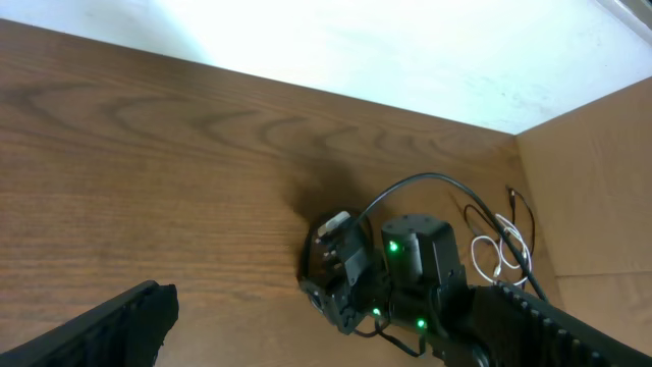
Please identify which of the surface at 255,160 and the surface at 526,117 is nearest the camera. the surface at 255,160
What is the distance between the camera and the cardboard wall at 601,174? 31.5 inches
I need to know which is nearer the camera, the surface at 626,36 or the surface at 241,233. the surface at 241,233
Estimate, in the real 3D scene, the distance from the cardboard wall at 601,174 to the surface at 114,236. 39.8 inches
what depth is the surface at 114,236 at 15.1 inches
